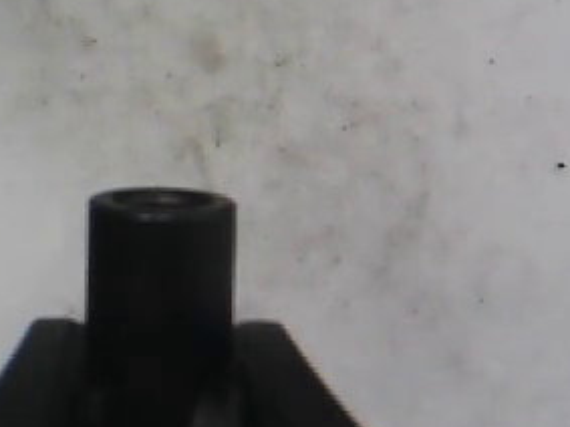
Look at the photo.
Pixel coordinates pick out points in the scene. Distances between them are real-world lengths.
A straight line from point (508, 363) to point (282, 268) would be 9.7 cm long.
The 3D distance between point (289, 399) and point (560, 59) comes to 35.9 cm.
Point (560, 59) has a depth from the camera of 42.8 cm.
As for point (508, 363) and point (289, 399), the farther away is point (508, 363).
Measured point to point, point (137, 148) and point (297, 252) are 7.2 cm apart.
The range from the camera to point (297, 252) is 38.1 cm.
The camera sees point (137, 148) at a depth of 36.3 cm.
